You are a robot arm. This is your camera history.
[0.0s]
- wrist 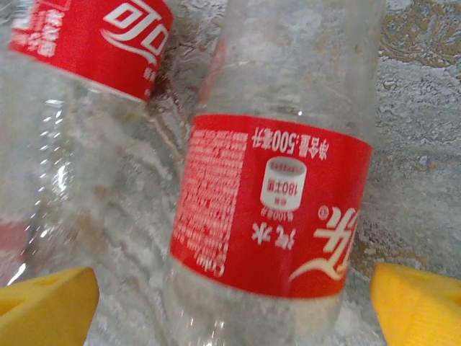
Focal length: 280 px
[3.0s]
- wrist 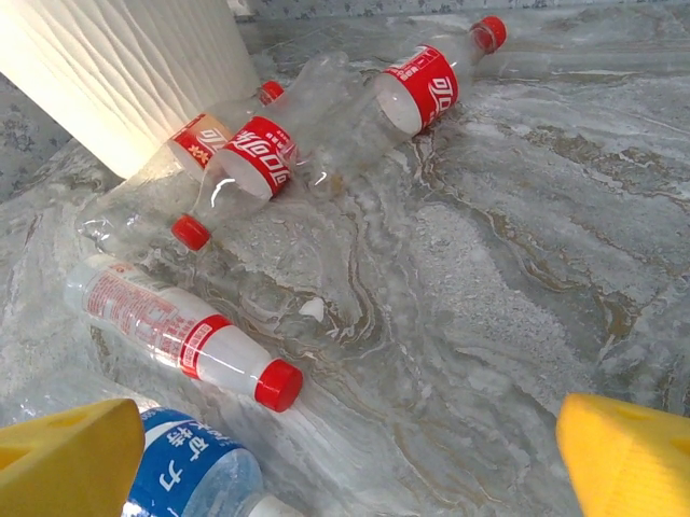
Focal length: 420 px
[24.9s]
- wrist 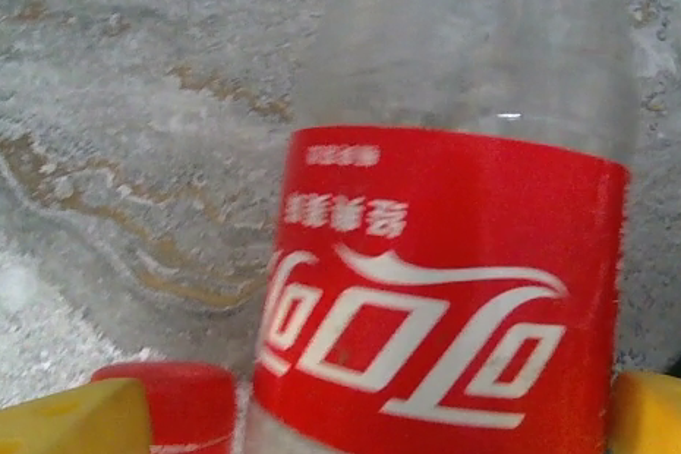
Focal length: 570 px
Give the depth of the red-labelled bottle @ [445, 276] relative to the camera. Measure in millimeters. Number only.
84
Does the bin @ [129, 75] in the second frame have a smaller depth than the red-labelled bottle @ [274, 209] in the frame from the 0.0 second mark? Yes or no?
No
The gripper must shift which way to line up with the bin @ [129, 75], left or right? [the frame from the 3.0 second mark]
left
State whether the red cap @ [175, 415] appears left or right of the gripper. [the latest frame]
left
